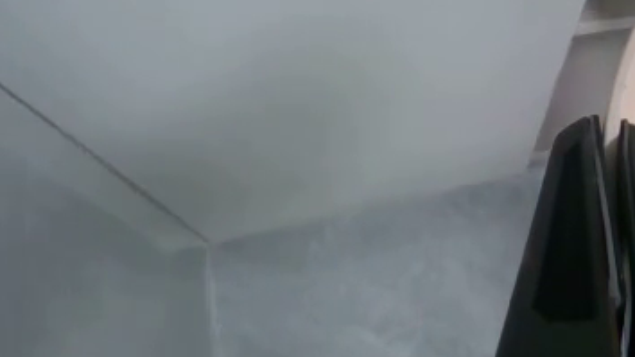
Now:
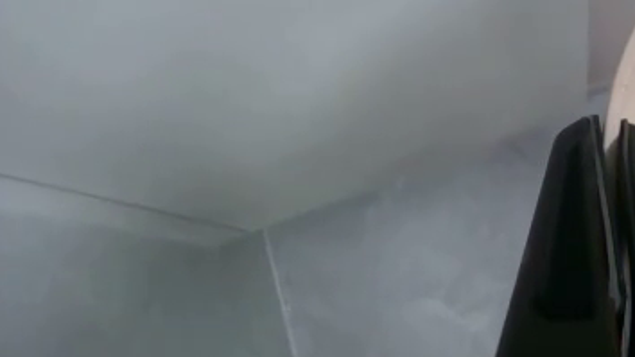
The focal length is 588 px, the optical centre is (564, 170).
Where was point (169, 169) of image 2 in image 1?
[203, 168]
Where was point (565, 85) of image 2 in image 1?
[514, 151]
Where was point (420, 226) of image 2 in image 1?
[360, 261]
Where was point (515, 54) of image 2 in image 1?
[491, 120]
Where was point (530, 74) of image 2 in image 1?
[493, 137]
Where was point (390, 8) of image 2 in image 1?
[431, 71]
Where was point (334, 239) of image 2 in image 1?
[276, 265]
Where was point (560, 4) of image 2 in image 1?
[535, 88]
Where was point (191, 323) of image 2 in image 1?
[151, 319]
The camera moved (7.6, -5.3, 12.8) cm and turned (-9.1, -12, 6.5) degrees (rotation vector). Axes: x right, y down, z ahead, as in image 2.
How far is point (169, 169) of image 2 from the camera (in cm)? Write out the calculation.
In image 1: (203, 168)
Lens distortion: small
Corrected for the turn = (203, 168) rotated by (9.1, 12, -6.5) degrees = (350, 109)
Disparity in x = 350 - 169 = 181 px
Pixels from centre = 350 - 564 = -214 px
Depth = (focal length * move right - pixels from centre * move ahead) / disparity = (588 * 7.6 - (-214) * 12.8) / 181 = (4468.8 - (-2739.2)) / 181 = 7208 / 181 = 39.8 cm
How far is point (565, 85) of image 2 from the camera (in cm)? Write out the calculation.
In image 1: (514, 151)
Lens distortion: small
Corrected for the turn = (514, 151) rotated by (9.1, 12, -6.5) degrees = (631, 55)
Disparity in x = 631 - 565 = 66 px
Pixels from centre = 631 - 564 = 67 px
Depth = (focal length * move right - pixels from centre * move ahead) / disparity = (588 * 7.6 - 67 * 12.8) / 66 = (4468.8 - 857.6) / 66 = 3611.2 / 66 = 54.7 cm
